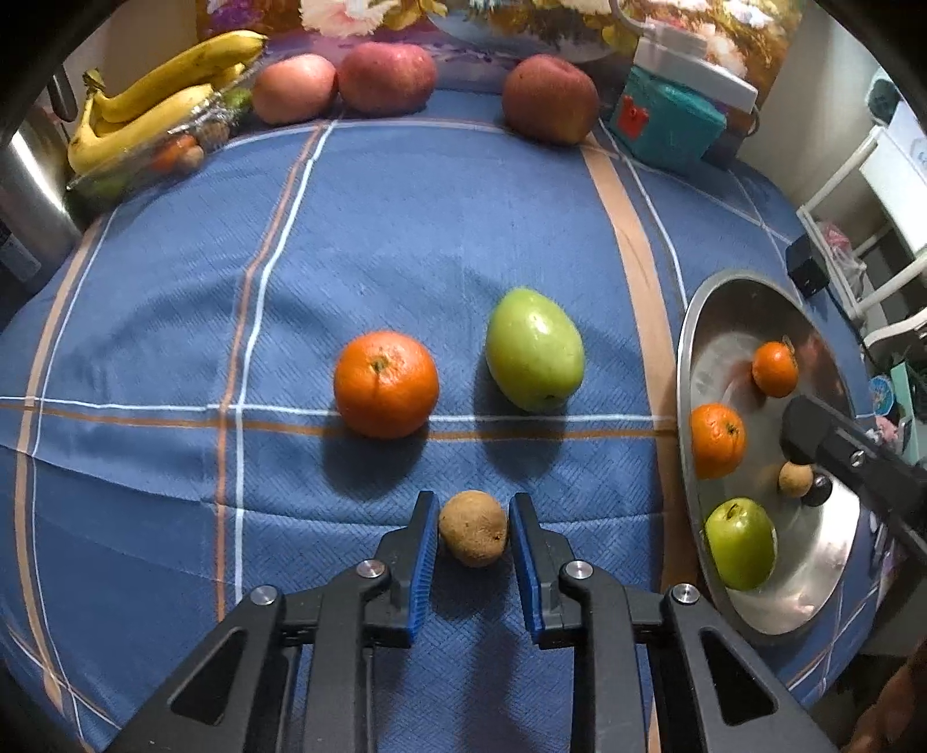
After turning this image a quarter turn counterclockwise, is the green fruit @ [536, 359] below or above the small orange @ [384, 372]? above
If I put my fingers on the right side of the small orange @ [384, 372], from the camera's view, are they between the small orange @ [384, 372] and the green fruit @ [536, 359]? yes
